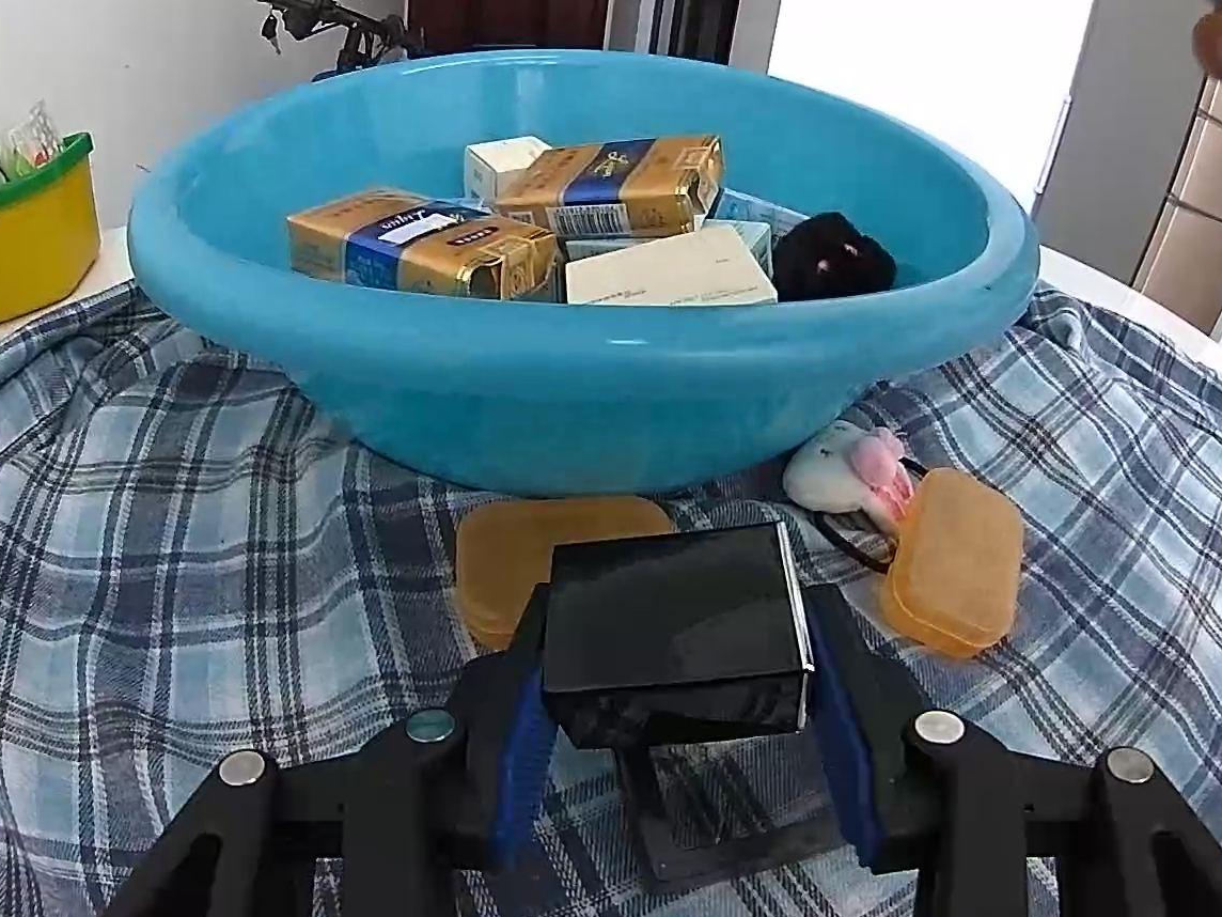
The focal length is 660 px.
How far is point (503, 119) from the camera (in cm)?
34.5
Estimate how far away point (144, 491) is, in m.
0.173
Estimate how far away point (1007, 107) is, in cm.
152.2
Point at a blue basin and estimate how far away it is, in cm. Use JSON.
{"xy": [565, 394], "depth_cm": 11.0}
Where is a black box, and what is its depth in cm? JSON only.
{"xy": [673, 617], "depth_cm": 10.0}
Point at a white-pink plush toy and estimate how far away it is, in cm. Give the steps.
Position in the image: (846, 469)
Opposite edges: (838, 516), (864, 429)
Apparent span = √((864 − 838)² + (516 − 429)²) = 91 px
Physical span ≈ 3.0 cm
Depth = focal length × physical span / apparent span = 660 × 3.0 / 91 = 21.8 cm
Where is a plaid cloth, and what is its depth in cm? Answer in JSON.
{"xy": [152, 563], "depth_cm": 15.7}
